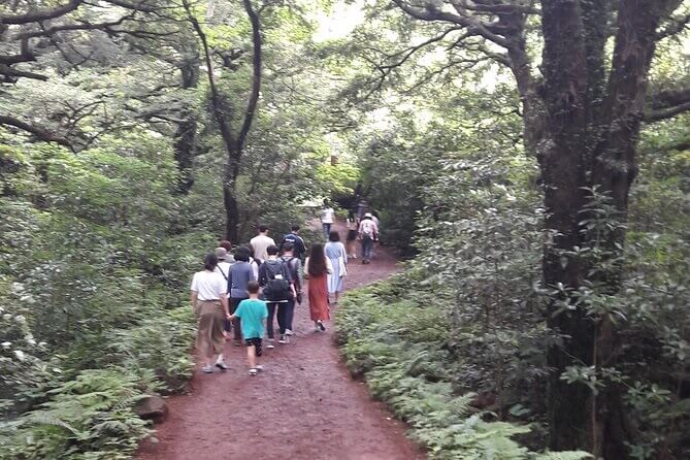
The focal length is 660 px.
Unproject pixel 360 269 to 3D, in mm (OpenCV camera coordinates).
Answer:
(488, 1254, 20891)

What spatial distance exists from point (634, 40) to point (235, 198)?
1257cm

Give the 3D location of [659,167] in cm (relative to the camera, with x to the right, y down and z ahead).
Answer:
(425, -84, 894)

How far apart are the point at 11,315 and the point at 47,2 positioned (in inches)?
381

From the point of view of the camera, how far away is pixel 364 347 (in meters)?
10.3

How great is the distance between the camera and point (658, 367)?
770 centimetres

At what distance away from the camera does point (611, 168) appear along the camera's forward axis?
7164mm

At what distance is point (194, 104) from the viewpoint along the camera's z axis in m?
18.7

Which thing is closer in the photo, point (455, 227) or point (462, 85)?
point (455, 227)

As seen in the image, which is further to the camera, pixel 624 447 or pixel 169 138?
pixel 169 138

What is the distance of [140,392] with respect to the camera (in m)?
7.84

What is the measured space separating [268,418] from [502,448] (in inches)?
121

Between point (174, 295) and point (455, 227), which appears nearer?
point (455, 227)

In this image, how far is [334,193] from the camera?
29484 millimetres

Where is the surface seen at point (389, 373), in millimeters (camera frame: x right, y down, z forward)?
(613, 1989, 9148)

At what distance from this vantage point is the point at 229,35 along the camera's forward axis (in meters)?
18.8

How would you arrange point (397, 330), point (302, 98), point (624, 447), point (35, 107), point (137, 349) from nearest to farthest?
1. point (624, 447)
2. point (137, 349)
3. point (397, 330)
4. point (35, 107)
5. point (302, 98)

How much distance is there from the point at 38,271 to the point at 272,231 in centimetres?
1122

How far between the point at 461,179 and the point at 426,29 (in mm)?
8900

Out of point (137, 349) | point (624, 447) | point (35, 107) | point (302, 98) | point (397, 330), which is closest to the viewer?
point (624, 447)

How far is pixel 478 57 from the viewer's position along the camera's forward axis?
17344mm

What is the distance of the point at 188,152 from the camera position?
21.0m

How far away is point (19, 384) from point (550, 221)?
6058mm
